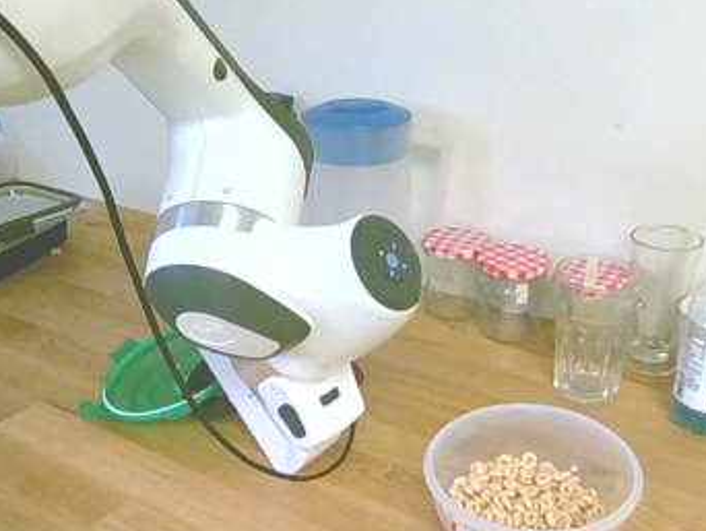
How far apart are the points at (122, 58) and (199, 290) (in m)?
0.142
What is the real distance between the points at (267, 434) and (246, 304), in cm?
21.3
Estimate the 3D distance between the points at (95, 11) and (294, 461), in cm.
40.0
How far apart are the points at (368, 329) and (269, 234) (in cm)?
9.0
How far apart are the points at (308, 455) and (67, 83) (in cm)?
36.2
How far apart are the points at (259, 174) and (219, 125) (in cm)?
4.3
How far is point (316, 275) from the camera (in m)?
0.507
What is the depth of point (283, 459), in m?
0.685
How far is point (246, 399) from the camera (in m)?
0.685
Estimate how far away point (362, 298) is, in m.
0.510
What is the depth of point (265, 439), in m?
0.691
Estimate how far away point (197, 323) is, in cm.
51.3
